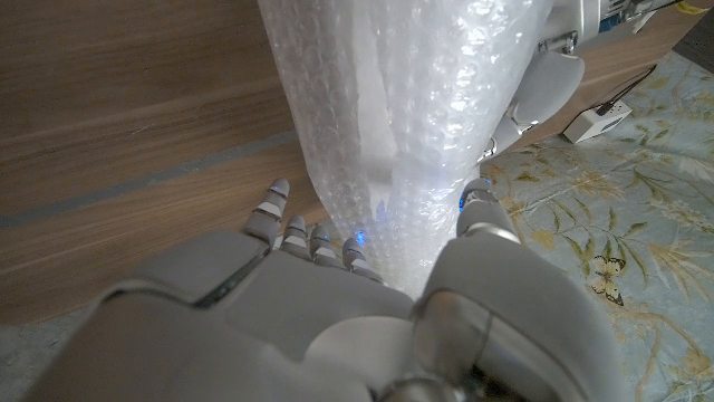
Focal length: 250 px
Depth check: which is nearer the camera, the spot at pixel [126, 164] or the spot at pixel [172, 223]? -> The spot at pixel [126, 164].
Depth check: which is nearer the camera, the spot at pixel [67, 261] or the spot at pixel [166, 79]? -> The spot at pixel [166, 79].
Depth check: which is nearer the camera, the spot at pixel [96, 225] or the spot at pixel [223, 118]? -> The spot at pixel [223, 118].
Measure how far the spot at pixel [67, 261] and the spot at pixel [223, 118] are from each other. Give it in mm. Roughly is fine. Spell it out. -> Three hundred thirty-seven millimetres.
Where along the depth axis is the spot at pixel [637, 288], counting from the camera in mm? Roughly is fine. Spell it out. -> Four hundred twenty-three millimetres.
